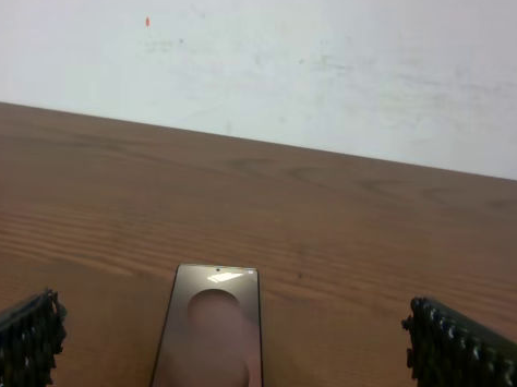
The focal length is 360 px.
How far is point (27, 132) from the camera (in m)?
0.54
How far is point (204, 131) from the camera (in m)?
0.62
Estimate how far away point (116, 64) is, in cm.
57.4
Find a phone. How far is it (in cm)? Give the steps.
Pixel: (209, 350)
Edges: (165, 325), (260, 325)
Span in pixels = 260 - 165 = 95 px
Actual span: about 7.7 cm
Depth = focal length * actual span / span in pixels = 360 * 7.7 / 95 = 29.2 cm
